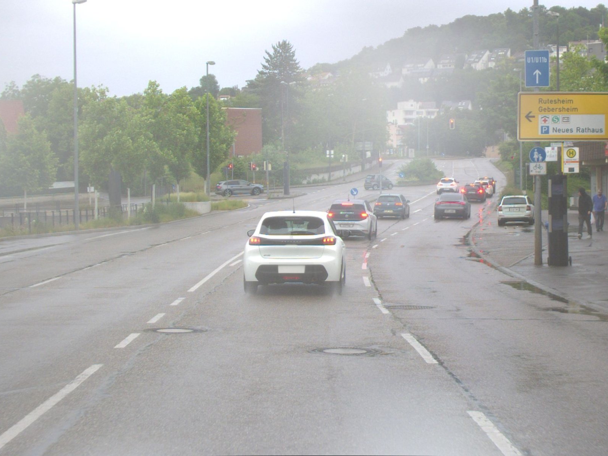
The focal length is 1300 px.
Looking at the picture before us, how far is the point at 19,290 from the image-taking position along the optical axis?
953 inches

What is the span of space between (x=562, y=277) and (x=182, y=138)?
45312mm

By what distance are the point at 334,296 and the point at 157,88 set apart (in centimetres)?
5045

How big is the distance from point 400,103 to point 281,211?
10405 mm

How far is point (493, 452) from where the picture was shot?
8.23m

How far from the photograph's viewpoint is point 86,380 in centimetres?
1149

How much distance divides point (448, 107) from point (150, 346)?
1924 cm

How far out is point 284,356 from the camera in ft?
43.8

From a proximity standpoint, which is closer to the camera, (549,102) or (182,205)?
(549,102)

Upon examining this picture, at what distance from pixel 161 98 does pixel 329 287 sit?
49316 mm

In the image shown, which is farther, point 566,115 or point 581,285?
point 566,115

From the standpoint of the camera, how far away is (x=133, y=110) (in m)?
60.7

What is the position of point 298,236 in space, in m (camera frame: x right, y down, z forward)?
(-0.08, 0.14, 21.51)

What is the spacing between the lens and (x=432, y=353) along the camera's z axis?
45.0 ft

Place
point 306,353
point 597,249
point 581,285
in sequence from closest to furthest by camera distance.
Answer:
point 306,353
point 581,285
point 597,249

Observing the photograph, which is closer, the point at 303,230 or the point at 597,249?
the point at 303,230

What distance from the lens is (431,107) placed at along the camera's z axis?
3226cm

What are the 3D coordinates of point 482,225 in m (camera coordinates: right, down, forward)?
(4.43, -0.05, 32.26)

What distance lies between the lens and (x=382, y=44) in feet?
106

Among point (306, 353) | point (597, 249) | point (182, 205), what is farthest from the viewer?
point (182, 205)

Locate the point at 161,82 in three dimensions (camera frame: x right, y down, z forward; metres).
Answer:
(-7.68, -7.82, 70.32)

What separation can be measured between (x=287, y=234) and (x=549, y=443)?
1330 centimetres

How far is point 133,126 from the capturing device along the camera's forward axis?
6086 centimetres
